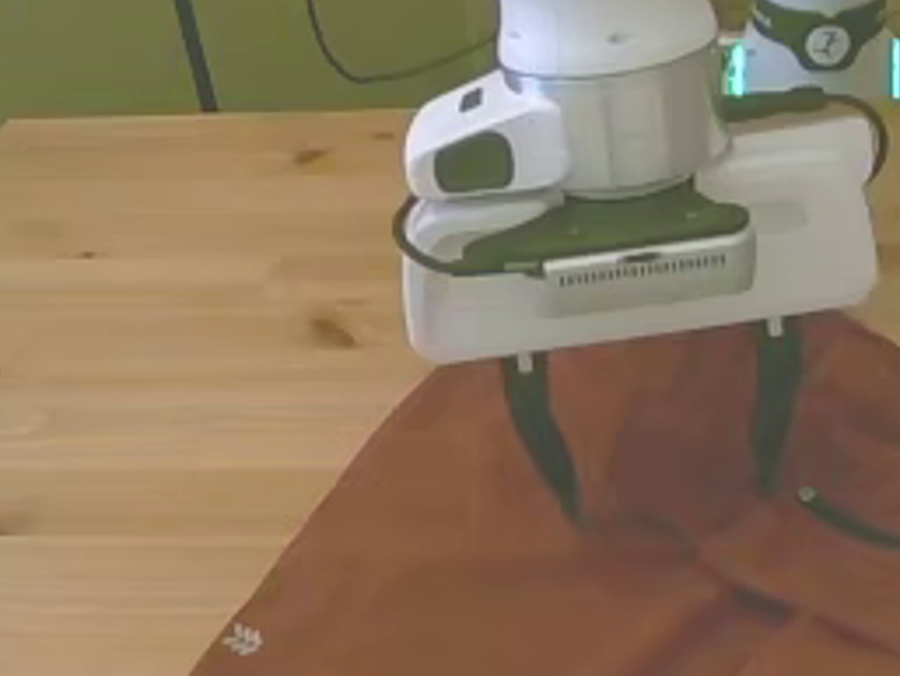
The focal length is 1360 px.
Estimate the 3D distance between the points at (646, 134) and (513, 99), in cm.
5.5
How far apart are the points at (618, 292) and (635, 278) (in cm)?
1.0
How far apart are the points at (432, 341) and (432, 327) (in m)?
0.007
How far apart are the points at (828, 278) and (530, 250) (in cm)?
12.6
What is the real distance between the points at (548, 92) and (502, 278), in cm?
9.1
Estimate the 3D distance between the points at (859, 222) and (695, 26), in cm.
11.2
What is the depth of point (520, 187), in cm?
53.2
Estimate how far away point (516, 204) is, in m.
0.542
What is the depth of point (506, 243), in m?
0.563
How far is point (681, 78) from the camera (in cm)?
51.7
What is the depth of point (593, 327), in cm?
57.8
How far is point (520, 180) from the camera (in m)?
0.530
